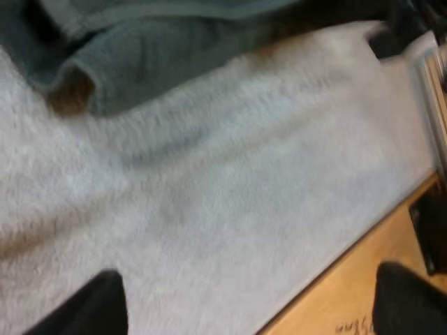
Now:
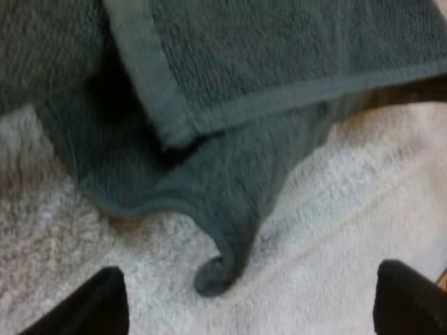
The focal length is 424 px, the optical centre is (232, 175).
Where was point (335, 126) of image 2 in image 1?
[244, 57]
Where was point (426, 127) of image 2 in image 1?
[346, 62]
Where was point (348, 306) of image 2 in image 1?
[284, 201]
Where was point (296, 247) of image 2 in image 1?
[219, 146]
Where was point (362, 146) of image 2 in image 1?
[275, 74]
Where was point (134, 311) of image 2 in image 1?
[81, 169]
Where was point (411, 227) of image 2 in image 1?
[345, 146]
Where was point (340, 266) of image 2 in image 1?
[269, 167]
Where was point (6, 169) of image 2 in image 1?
out of view
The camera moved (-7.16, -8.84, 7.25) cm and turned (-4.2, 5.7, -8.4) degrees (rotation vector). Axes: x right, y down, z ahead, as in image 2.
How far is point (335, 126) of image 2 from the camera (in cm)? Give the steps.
In image 1: (244, 57)
Lens distortion: small
Corrected for the turn = (244, 57) rotated by (4.2, -5.7, 8.4) degrees = (222, 23)
Parallax in x = 222 − 335 = -113 px
Pixels from centre = 222 − 232 = -10 px
Depth = (focal length × move right − pixels from centre × move ahead) ÷ parallax = (424 × (-7.16) − (-10) × 7.25) ÷ (-113) = (-3035.84 − (-72.5)) ÷ (-113) = -2963.34 ÷ (-113) = 26.2 cm
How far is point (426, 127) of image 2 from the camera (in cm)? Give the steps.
In image 1: (346, 62)
Lens distortion: small
Corrected for the turn = (346, 62) rotated by (4.2, -5.7, 8.4) degrees = (321, 46)
Parallax in x = 321 − 426 = -105 px
Pixels from centre = 321 − 232 = 89 px
Depth = (focal length × move right − pixels from centre × move ahead) ÷ parallax = (424 × (-7.16) − 89 × 7.25) ÷ (-105) = (-3035.84 − 645.25) ÷ (-105) = -3681.09 ÷ (-105) = 35.1 cm
